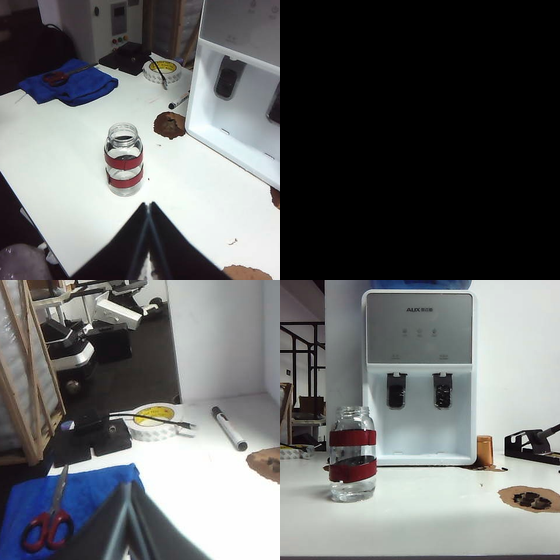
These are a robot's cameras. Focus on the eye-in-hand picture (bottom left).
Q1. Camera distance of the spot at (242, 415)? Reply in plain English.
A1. Estimated at 66 cm.

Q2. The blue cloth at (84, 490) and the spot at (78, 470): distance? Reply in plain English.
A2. I'd say 10 cm.

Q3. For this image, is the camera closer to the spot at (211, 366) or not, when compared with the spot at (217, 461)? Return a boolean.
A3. False

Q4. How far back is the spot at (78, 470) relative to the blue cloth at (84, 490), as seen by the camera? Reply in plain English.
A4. I'd say 9 cm.

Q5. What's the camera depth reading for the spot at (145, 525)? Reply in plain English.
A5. Roughly 8 cm.

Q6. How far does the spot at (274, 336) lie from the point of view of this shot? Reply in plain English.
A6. Its depth is about 62 cm.

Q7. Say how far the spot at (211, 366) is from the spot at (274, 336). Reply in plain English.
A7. Roughly 14 cm in a straight line.

